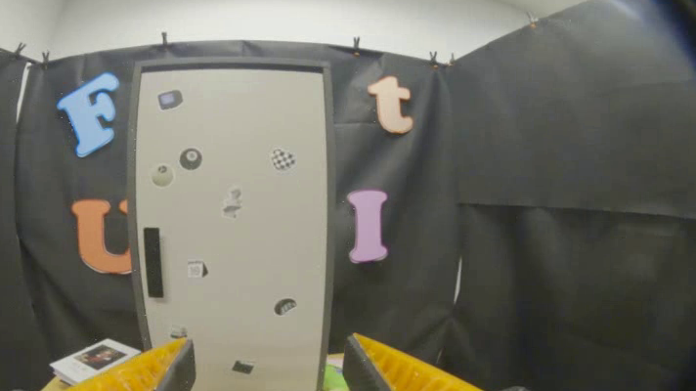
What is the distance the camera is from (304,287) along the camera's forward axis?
375 millimetres

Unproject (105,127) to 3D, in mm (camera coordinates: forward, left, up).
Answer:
(747, 733, 269)

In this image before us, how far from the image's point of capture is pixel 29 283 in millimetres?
609

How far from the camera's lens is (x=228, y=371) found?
0.337 m

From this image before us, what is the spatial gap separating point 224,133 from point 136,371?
0.317m

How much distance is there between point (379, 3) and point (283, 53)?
0.679 metres

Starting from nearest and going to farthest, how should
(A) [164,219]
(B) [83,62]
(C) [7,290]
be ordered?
(A) [164,219] < (C) [7,290] < (B) [83,62]

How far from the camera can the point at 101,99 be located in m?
0.738

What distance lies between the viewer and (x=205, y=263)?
33.3cm

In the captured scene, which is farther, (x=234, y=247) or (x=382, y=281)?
(x=382, y=281)

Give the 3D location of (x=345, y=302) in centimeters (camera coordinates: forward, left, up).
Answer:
(96.3, -0.6, -39.0)

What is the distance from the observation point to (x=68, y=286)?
2.211 feet

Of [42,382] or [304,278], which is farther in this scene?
[42,382]

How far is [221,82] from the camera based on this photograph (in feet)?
1.121

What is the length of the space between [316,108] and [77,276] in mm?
959

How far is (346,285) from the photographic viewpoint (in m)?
0.965

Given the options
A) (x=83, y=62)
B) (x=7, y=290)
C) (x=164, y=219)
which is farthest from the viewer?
(x=83, y=62)

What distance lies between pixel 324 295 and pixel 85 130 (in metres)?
0.944

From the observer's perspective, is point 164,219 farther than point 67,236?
No

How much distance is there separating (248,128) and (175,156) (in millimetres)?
95

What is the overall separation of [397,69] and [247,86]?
83.2cm

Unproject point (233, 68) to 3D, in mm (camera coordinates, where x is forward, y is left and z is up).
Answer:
(346, 131, 185)

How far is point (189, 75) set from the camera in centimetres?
32.7
